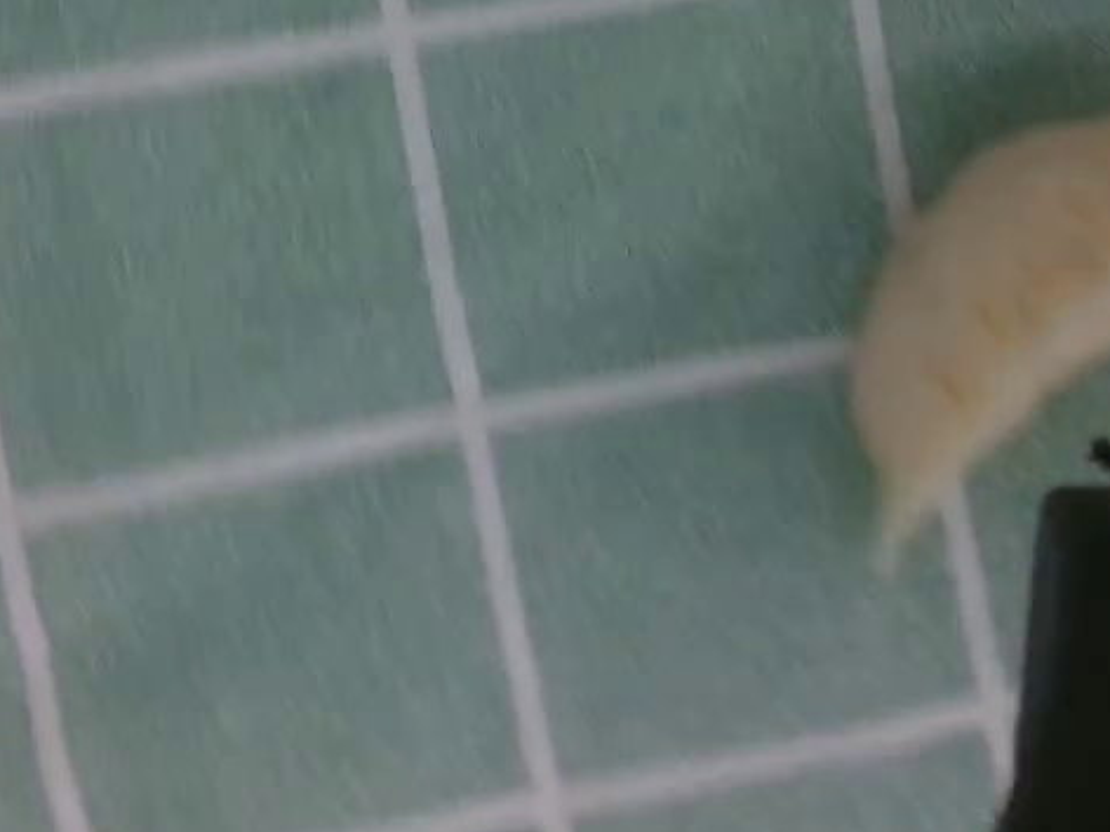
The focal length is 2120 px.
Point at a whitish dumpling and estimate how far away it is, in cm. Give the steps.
Location: (1047, 280)
Edge pixels: (965, 163), (1098, 363)
Span in the image = √((1098 - 965)² + (363 - 163)²) = 240 px
Real span ≈ 2.5 cm
Distance from the camera = focal length · real span / span in the image = 2120 · 2.5 / 240 = 22.1 cm
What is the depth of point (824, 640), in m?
0.226
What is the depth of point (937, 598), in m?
0.227
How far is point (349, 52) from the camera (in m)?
0.221
